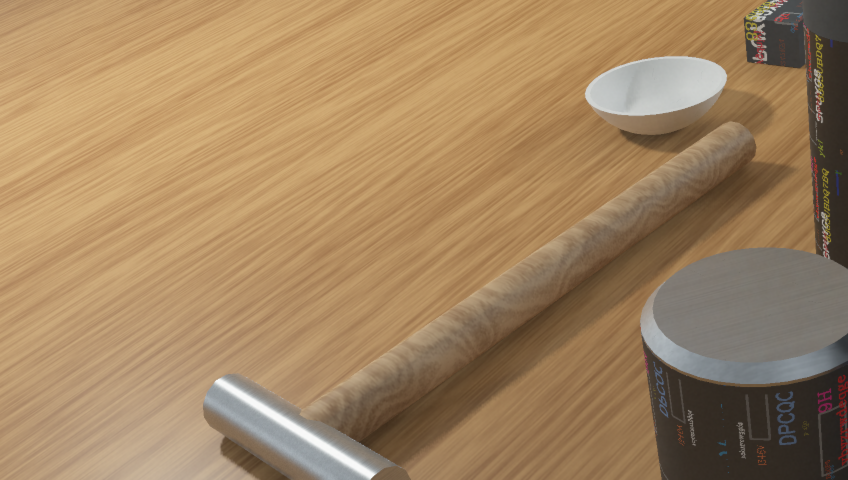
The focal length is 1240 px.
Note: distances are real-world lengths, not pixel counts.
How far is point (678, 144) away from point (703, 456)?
38.9cm

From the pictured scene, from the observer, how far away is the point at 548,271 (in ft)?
1.894

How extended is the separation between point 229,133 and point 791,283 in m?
0.570

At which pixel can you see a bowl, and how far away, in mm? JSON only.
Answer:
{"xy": [656, 93], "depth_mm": 761}

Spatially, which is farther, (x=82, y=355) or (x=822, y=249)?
(x=82, y=355)

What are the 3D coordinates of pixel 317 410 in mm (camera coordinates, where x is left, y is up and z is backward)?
(44, -71, -512)

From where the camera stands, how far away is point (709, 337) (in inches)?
13.31

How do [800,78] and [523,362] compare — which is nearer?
[523,362]

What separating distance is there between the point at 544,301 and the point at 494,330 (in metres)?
0.033

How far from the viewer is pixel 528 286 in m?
0.570

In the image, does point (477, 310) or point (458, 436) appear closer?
point (458, 436)

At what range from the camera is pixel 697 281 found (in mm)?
363

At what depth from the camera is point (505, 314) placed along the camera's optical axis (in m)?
0.560

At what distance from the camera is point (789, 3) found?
77.8 centimetres

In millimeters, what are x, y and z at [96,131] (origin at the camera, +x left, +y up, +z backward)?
(243, 81, -917)

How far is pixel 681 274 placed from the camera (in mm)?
368

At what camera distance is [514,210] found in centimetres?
68.1

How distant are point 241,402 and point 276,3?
2.113 ft
